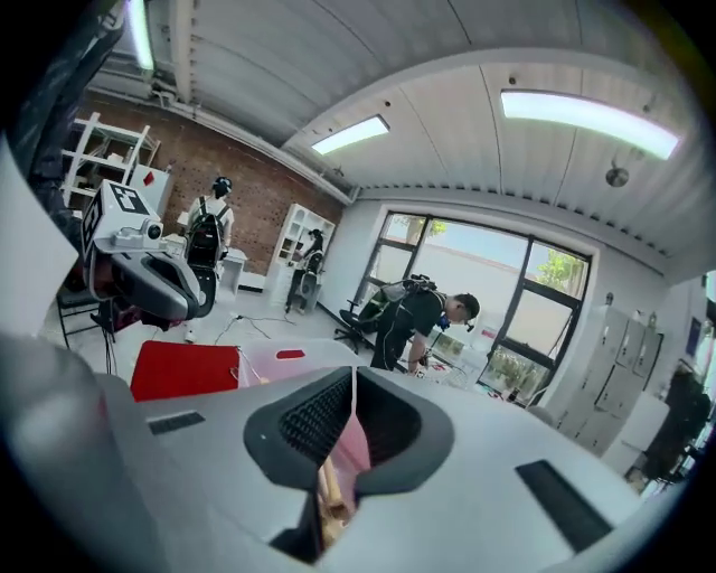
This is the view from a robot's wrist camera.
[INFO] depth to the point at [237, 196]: 266 centimeters
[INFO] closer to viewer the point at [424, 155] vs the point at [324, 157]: the point at [424, 155]
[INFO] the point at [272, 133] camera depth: 241 centimeters
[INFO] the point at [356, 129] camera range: 150 centimeters
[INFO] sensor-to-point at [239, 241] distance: 299 centimeters
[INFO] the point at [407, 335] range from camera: 136 centimeters
